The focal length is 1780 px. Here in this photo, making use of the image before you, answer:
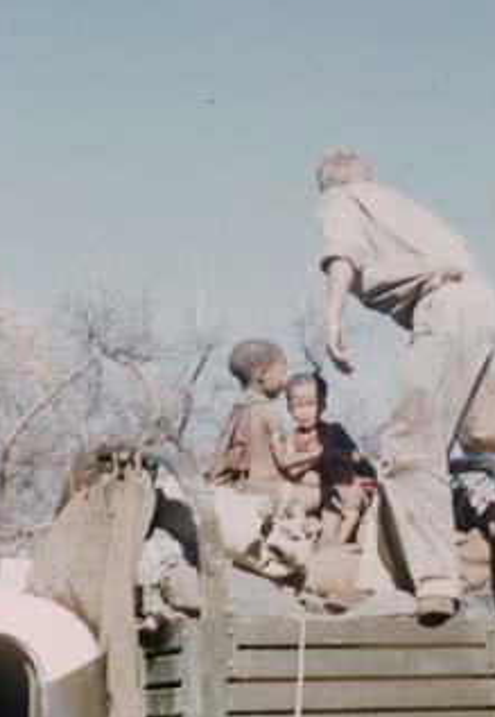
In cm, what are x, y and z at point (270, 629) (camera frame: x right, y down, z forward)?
(6, 76, 497)

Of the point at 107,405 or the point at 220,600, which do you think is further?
the point at 107,405

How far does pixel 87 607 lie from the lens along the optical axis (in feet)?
18.1

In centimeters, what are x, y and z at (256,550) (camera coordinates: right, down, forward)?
(3, 62, 575)

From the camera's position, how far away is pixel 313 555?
5815mm

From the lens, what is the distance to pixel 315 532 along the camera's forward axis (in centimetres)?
616

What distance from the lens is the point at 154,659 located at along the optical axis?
5383 millimetres

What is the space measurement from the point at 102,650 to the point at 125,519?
1.49ft

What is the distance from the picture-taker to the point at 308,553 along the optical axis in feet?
19.1

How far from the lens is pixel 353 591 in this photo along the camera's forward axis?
564 cm

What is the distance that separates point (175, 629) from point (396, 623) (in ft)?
2.11

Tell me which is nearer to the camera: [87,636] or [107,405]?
[87,636]

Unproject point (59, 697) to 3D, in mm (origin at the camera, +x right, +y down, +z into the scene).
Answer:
(-543, 980, 5137)

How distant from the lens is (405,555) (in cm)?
530

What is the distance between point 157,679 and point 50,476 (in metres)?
20.7

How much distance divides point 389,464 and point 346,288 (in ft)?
2.26

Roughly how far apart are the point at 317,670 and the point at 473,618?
0.52 m

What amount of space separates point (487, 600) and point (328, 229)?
1431 mm

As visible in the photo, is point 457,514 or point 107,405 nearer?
point 457,514

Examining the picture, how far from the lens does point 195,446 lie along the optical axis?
25.4m

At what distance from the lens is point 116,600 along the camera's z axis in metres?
5.39
